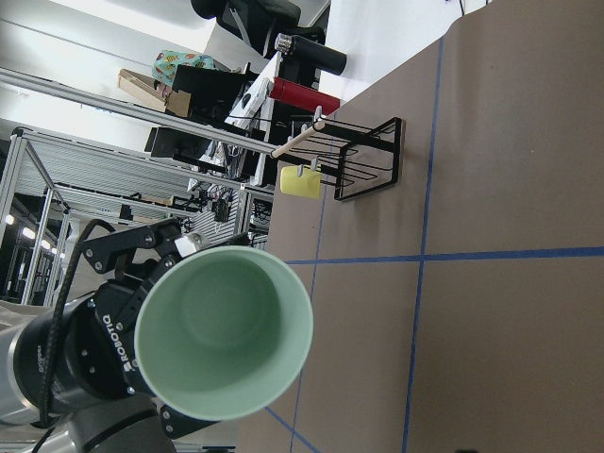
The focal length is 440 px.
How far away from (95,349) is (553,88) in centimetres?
57.6

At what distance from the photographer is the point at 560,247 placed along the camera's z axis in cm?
49.7

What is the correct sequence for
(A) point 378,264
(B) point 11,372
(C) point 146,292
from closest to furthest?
(C) point 146,292, (B) point 11,372, (A) point 378,264

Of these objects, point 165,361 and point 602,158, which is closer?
point 165,361

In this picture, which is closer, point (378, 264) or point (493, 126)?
point (493, 126)

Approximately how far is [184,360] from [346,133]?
617 mm

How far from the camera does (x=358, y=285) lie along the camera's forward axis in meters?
0.882

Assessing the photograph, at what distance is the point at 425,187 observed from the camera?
74.1 centimetres

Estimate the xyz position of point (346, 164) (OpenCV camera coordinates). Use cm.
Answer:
(10.4, -14.1, 101.5)

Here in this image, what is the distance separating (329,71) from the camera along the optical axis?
1409 mm

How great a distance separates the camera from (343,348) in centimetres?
88.6

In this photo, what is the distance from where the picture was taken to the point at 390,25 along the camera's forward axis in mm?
1176

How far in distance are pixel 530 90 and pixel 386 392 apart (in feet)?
1.687

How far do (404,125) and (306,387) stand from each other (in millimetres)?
622

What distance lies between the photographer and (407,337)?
711mm

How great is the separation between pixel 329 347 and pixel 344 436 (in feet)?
0.589

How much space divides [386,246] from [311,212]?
380 millimetres

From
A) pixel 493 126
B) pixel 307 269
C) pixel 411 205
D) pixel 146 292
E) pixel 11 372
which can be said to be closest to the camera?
pixel 146 292

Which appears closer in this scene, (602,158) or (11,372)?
(11,372)

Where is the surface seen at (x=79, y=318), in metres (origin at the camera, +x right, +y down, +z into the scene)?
(-0.153, 0.064, 0.298)

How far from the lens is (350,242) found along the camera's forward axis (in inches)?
37.10

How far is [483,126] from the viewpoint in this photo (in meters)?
0.642

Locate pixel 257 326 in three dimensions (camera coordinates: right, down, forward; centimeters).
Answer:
(-2.8, 6.3, 26.9)
